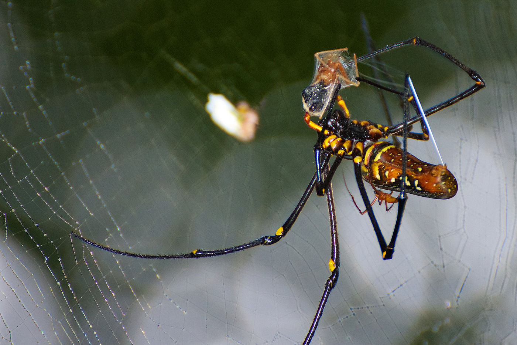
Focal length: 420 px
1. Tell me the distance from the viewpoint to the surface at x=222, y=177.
12.2 cm.
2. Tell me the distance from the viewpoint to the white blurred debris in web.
10.5 cm.
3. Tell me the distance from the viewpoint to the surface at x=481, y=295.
8.5 cm.
